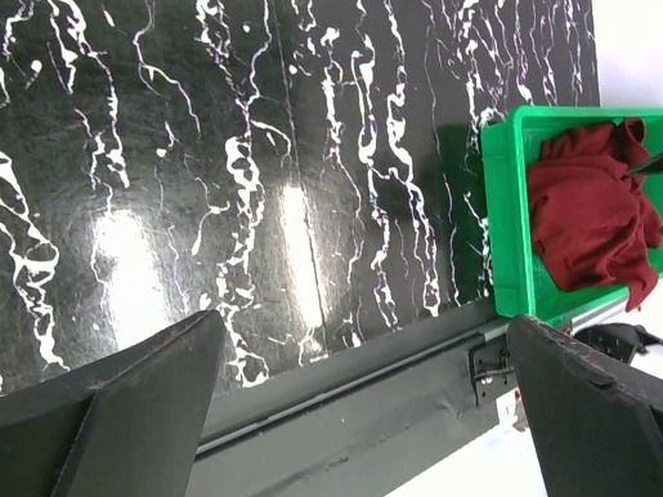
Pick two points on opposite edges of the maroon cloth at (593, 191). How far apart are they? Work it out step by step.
Physical size ≈ 20.6 cm
Edges: (588, 127), (601, 285)
Size in pixels = sqrt((601 - 588)^2 + (285 - 127)^2) = 159 px
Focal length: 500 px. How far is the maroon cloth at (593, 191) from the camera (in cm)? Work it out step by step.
Distance = focal length * physical size / size in pixels = 500 * 20.6 / 159 = 64.8 cm
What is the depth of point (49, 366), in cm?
33.2
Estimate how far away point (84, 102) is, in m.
0.338
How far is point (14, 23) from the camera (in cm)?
31.3
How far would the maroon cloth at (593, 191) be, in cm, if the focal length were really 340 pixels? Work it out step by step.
Distance = focal length * physical size / size in pixels = 340 * 20.6 / 159 = 44.1 cm
